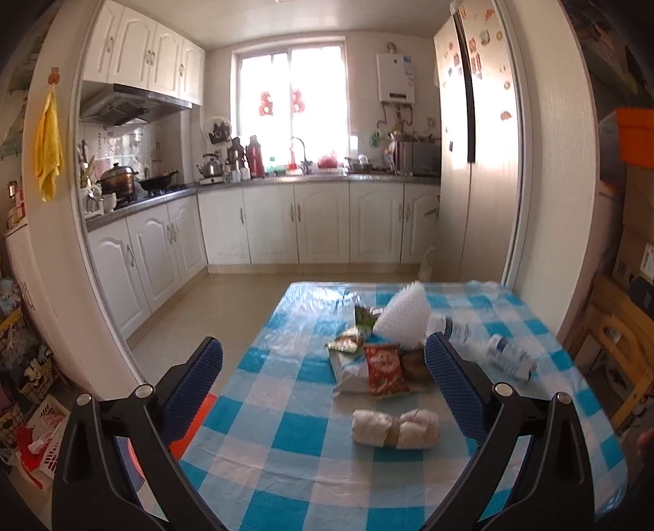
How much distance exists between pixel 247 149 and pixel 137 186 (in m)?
1.028

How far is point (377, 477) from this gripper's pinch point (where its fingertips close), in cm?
19.2

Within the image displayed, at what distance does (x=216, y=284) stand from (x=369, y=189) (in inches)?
55.56

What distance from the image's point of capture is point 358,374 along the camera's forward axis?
302 millimetres

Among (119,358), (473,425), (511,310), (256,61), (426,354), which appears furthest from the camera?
(256,61)

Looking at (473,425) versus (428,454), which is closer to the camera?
(473,425)

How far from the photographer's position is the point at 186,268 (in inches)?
68.30

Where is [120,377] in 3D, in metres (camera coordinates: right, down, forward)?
(-0.886, 0.483, 0.744)

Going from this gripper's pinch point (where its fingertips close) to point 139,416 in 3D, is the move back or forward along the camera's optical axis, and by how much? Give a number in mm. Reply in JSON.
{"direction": "back", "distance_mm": 82}

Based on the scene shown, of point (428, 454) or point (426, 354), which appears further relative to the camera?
point (428, 454)

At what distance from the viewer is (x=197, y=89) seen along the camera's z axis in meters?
1.705

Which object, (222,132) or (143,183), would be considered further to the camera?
(222,132)

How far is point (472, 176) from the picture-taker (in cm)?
93.0

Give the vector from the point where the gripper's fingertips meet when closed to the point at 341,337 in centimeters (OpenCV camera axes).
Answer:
(2.8, 7.7, 25.7)

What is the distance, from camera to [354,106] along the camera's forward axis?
6.299 feet

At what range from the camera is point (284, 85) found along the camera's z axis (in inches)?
76.44

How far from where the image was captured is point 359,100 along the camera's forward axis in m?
1.894

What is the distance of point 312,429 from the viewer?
246 mm

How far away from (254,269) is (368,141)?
1516 millimetres

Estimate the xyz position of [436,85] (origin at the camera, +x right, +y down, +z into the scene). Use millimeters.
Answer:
(704, -1132, 1146)

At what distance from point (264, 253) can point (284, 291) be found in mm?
396

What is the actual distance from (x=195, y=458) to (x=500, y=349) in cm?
43.5

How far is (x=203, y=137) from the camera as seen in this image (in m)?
2.009

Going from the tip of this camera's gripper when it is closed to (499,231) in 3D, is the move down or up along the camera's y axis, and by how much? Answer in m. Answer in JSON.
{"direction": "up", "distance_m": 0.164}

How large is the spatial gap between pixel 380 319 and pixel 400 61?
7.893 ft

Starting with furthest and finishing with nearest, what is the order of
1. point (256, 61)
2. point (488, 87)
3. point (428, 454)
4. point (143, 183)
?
point (256, 61)
point (143, 183)
point (488, 87)
point (428, 454)

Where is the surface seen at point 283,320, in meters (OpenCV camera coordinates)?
(-0.076, 0.102, 0.467)
